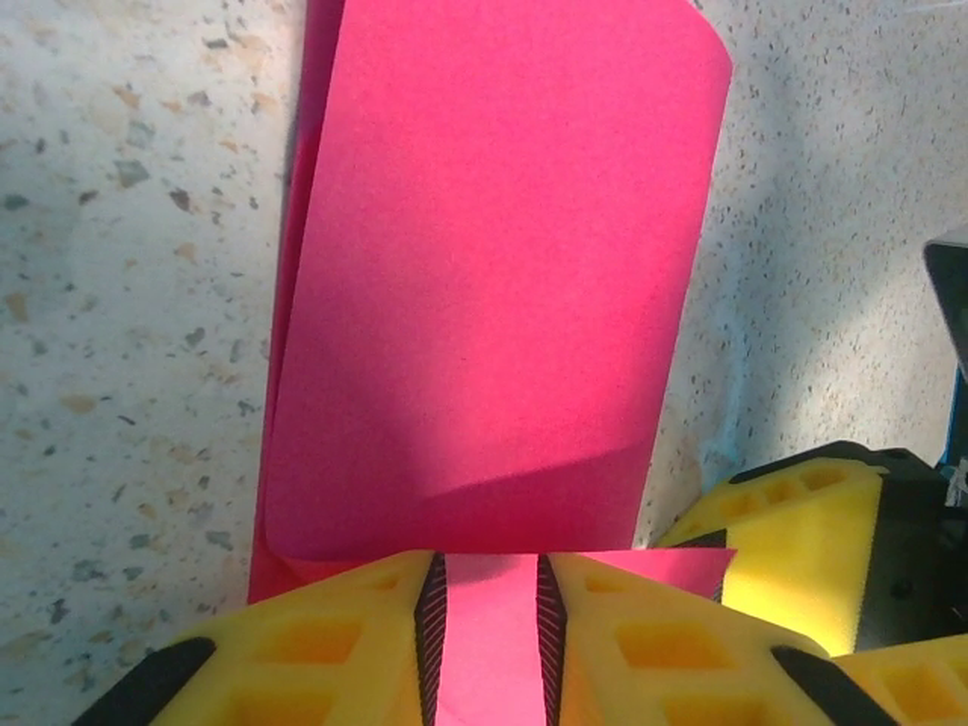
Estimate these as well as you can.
move to the pink paper sheet seen at column 516, row 159 in tool frame - Right: 0 cm, up: 6 cm, forward: 4 cm
